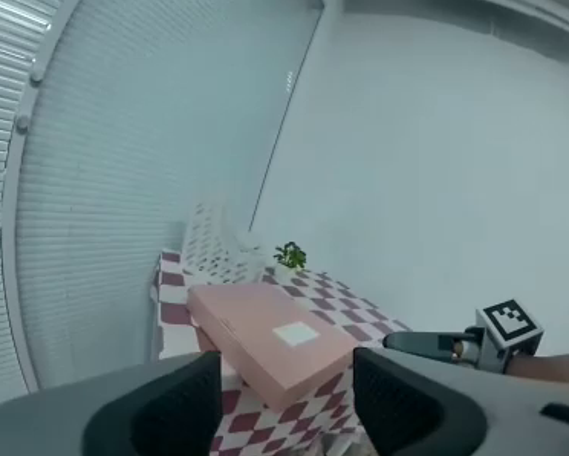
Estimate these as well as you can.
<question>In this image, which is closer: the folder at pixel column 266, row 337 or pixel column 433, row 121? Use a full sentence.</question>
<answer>Checking the folder at pixel column 266, row 337 against pixel column 433, row 121, the one with less depth is the folder at pixel column 266, row 337.</answer>
